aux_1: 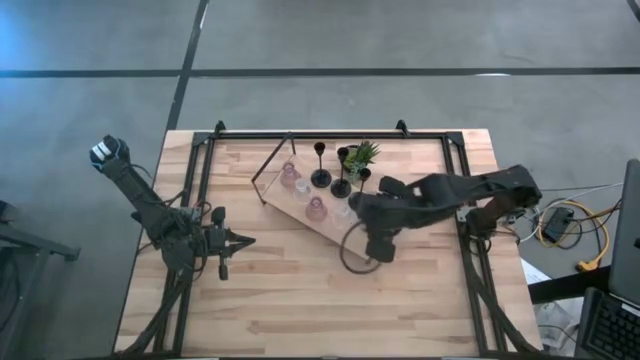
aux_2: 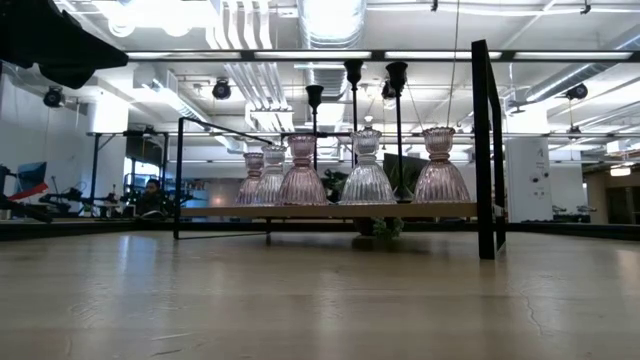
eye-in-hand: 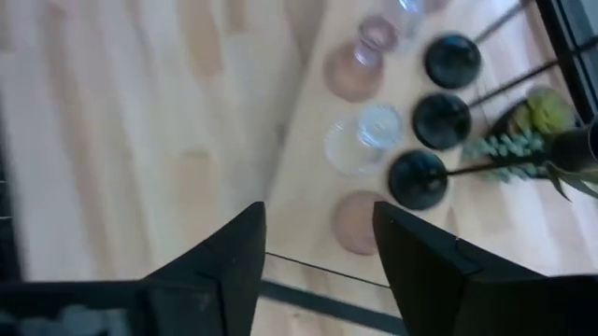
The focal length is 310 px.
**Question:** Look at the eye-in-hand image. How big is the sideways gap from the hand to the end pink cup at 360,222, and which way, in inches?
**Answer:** right: 2.3 inches

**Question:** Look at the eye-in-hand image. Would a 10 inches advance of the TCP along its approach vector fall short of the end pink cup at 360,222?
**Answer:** no

